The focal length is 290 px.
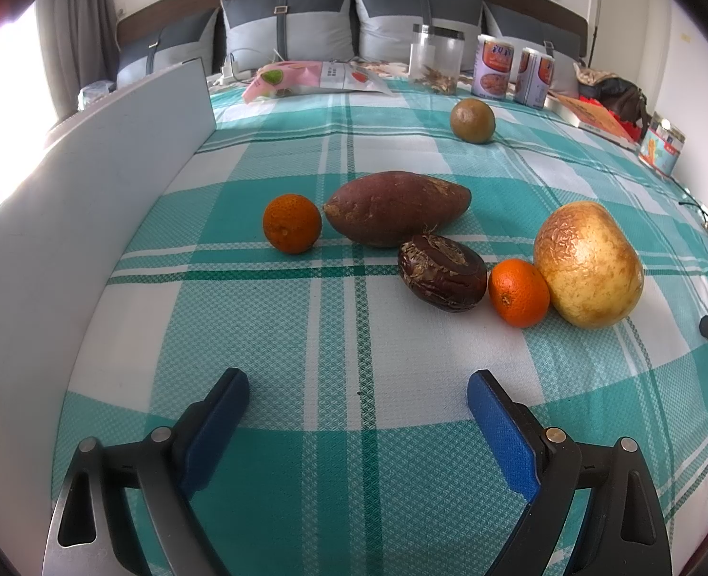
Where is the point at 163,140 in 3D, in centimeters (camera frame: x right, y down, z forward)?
(-17.1, -13.3, 19.9)

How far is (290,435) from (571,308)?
137mm

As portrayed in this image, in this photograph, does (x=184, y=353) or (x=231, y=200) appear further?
(x=231, y=200)

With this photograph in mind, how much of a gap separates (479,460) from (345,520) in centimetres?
5.6

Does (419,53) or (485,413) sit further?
(419,53)

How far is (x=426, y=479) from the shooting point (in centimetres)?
9.0

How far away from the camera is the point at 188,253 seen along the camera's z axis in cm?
16.2

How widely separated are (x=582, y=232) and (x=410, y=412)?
110 millimetres

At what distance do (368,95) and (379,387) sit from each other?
0.392 metres

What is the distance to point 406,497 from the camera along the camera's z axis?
86 mm

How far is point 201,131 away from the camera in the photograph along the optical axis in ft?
0.864

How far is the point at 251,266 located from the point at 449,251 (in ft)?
0.340

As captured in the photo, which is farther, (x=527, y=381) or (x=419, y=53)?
(x=419, y=53)

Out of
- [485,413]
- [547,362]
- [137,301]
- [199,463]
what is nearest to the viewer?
[199,463]

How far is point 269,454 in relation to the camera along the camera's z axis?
0.317 feet

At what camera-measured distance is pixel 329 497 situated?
0.285 ft

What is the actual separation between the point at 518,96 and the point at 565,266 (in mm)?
505

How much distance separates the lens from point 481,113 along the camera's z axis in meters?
0.233

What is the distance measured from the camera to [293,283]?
0.485 feet

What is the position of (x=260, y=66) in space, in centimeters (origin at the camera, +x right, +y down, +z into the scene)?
(-37.7, -89.0, 89.1)

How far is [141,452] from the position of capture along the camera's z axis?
5.5cm

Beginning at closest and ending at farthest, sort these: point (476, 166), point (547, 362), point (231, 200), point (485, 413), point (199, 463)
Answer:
point (199, 463) → point (485, 413) → point (547, 362) → point (231, 200) → point (476, 166)

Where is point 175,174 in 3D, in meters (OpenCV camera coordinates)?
(-0.170, -0.109, 0.228)
